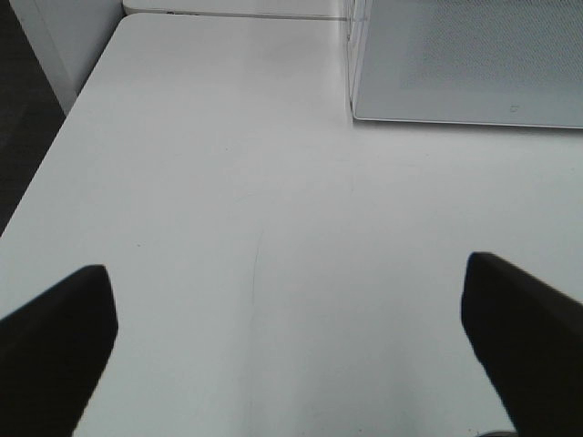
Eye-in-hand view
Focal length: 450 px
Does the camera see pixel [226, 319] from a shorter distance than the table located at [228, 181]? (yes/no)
yes
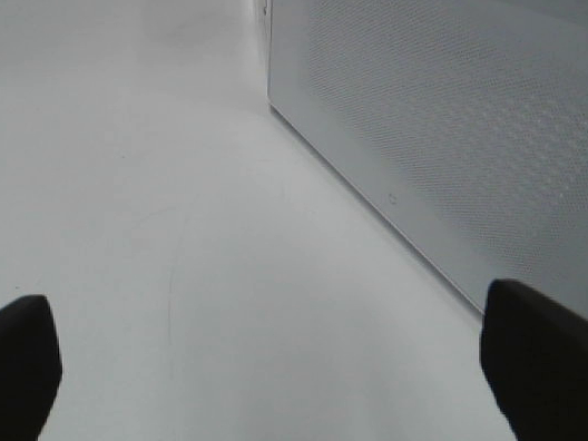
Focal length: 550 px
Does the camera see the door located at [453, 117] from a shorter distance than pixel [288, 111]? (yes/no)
yes
